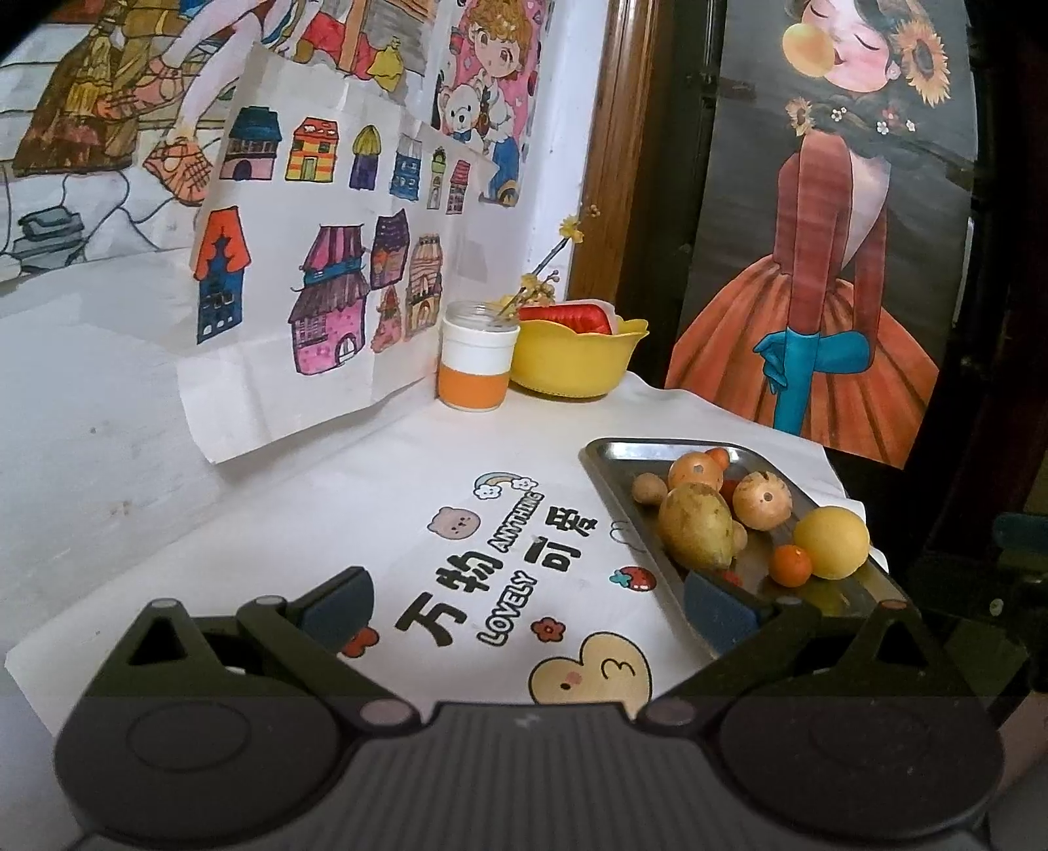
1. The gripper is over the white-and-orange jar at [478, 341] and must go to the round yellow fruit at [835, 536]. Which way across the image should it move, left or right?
Right.
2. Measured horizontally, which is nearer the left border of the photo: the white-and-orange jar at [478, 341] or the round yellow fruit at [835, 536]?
The white-and-orange jar.
